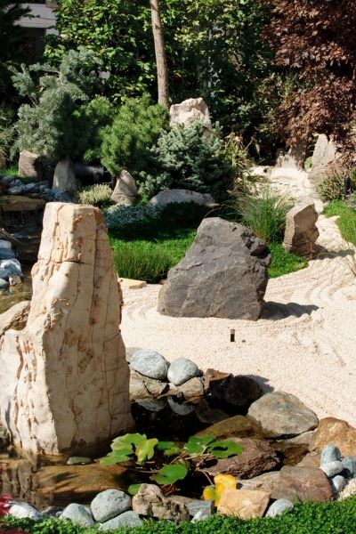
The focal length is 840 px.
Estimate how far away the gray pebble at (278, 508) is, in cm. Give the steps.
Endpoints: (265, 516), (292, 502)
Actual size ≈ 20.4 cm
Size in the image = sqrt((292 - 265)^2 + (516 - 502)^2) = 30 px
Distance = focal length * actual size / size in the image = 840 * 20.4 / 30 = 571.2 cm
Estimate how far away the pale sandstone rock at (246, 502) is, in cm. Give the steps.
Endpoints: (218, 502), (267, 506)
Actual size ≈ 33.5 cm
Size in the image = sqrt((267 - 218)^2 + (506 - 502)^2) = 49 px
Distance = focal length * actual size / size in the image = 840 * 33.5 / 49 = 574.3 cm
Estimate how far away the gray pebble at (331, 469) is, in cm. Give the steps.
Endpoints: (322, 471), (342, 463)
Actual size ≈ 16.1 cm
Size in the image = sqrt((342 - 322)^2 + (471 - 463)^2) = 22 px
Distance = focal length * actual size / size in the image = 840 * 16.1 / 22 = 614.7 cm
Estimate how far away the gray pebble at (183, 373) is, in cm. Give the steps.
Endpoints: (167, 379), (197, 365)
Actual size ≈ 32.5 cm
Size in the image = sqrt((197 - 167)^2 + (379 - 365)^2) = 33 px
Distance = focal length * actual size / size in the image = 840 * 32.5 / 33 = 827.3 cm
